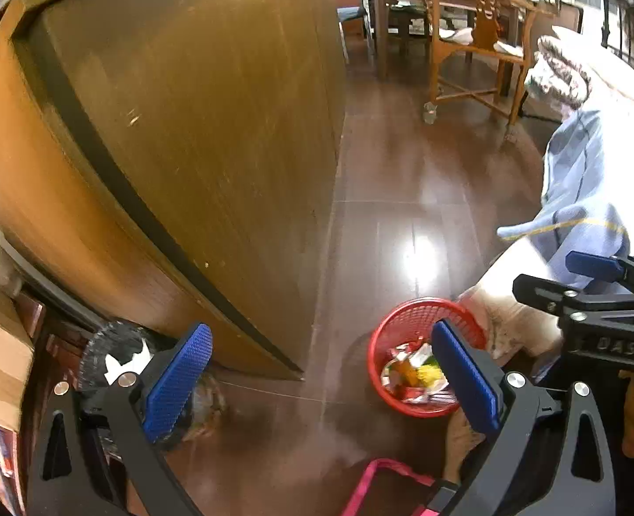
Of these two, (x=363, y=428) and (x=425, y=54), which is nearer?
(x=363, y=428)

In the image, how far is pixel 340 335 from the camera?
627 mm

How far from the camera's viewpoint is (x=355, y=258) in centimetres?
74.0

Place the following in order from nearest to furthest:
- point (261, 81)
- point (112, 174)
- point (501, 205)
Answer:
1. point (112, 174)
2. point (261, 81)
3. point (501, 205)

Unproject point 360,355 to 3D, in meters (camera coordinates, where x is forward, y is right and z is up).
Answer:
(0.591, 0.099, -0.226)

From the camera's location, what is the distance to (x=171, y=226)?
0.146m

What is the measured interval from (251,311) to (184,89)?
0.690 ft

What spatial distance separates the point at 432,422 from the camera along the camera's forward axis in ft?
1.557

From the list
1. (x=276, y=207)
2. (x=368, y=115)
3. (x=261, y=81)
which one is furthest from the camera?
(x=368, y=115)

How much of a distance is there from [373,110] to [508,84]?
986 mm

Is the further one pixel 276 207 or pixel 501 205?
pixel 501 205

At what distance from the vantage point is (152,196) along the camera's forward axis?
5.02 inches

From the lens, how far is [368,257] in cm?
73.5

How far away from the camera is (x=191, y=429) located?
41.4 centimetres

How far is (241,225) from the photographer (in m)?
0.240

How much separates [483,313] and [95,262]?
50.6 cm

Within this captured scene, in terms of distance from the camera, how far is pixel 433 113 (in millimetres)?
1034

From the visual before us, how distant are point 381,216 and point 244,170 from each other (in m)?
0.633

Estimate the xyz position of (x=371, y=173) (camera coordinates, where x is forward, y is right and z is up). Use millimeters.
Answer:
(922, 195, 299)

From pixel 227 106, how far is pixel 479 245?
0.755 meters

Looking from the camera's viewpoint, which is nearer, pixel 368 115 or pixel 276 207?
pixel 276 207

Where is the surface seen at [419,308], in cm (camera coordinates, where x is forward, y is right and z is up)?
(46.6, 18.6, -9.3)

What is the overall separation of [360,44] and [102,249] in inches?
114.12
